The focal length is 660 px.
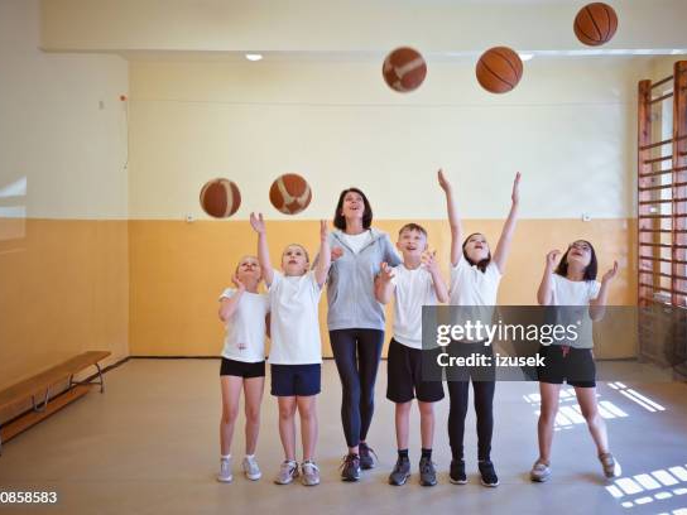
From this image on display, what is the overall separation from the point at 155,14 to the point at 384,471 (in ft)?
10.9

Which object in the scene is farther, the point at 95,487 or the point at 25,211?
the point at 25,211

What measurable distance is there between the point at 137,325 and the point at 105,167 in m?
1.61

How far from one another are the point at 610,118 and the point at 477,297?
403 centimetres

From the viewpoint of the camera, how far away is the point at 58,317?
5.00 m

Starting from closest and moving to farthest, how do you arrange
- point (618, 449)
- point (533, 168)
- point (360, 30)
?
1. point (618, 449)
2. point (360, 30)
3. point (533, 168)

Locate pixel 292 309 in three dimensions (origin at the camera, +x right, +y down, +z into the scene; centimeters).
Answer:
(-25, 26, 323)

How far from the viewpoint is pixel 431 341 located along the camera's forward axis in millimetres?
3209

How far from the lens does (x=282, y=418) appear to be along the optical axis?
3.24m

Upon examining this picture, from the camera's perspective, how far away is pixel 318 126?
641cm

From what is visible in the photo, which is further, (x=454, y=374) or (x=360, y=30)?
(x=360, y=30)

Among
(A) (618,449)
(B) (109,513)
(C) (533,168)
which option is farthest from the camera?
(C) (533,168)

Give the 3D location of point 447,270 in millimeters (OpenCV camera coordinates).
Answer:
(1017, 129, 6393)

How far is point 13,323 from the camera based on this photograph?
437 centimetres

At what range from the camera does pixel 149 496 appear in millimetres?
3134

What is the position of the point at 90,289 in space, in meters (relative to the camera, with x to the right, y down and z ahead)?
(-2.14, 0.27, 5.58)

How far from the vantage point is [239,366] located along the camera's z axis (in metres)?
3.28

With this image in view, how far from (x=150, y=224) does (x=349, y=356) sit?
3784mm

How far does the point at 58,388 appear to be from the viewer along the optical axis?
5.01 metres

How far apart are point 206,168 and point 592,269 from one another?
13.5 ft

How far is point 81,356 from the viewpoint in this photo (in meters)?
5.16

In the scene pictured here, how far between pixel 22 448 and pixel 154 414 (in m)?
0.92

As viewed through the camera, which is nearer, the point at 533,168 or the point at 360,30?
the point at 360,30
